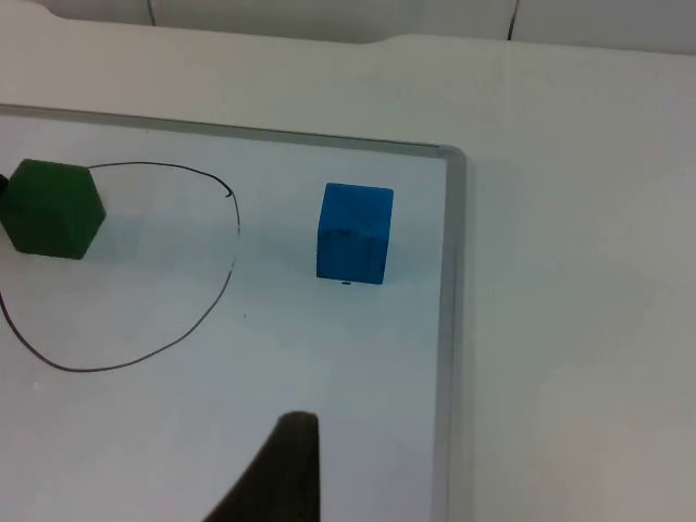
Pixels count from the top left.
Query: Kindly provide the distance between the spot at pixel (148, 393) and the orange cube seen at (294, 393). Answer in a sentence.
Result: I'd need a view that shows the orange cube, and this one doesn't.
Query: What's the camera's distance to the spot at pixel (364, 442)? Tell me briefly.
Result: Maybe 40.0 cm.
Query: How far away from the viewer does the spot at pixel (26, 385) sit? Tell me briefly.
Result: Looks like 42.3 cm.
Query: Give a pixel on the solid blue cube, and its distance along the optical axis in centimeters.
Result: (355, 233), 44.5 cm
